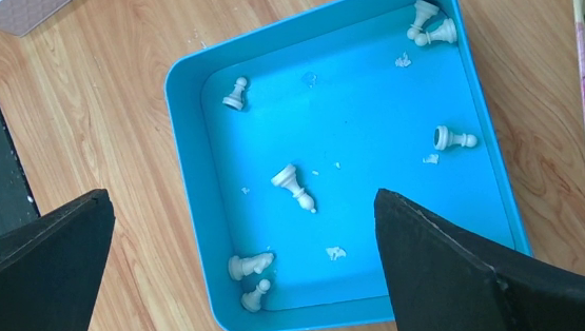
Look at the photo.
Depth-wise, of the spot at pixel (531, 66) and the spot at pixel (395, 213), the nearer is the spot at pixel (395, 213).
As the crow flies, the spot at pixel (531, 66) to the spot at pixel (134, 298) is 33.4 cm.
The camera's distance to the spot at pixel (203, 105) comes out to 34.2 cm.
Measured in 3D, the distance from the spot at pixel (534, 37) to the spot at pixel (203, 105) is 22.5 cm.
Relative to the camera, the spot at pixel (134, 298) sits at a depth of 36.6 cm.
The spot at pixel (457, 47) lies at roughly 29.8 cm from the camera.
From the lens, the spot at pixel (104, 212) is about 13.5 cm away.
